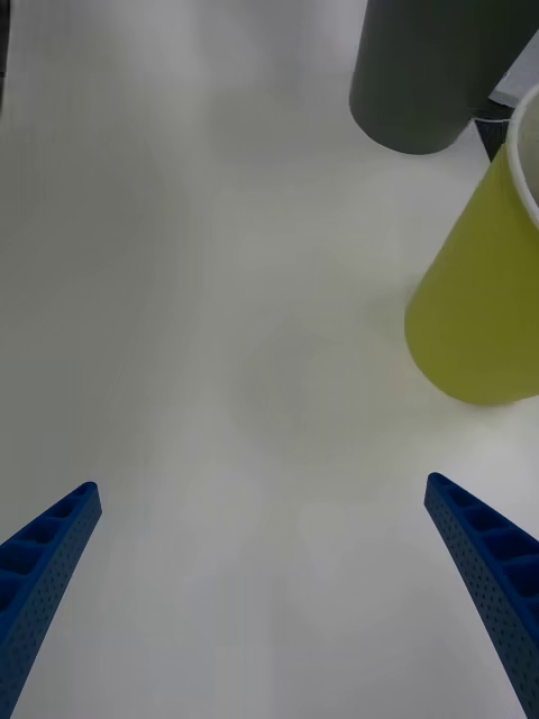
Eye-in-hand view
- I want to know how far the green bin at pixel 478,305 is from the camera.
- 33.1 centimeters
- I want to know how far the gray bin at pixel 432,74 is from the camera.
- 45.7 centimeters
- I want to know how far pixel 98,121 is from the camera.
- 52.4 centimeters
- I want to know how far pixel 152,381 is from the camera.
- 41.5 centimeters
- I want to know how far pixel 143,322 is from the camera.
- 43.5 centimeters
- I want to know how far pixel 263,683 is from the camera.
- 34.0 centimeters
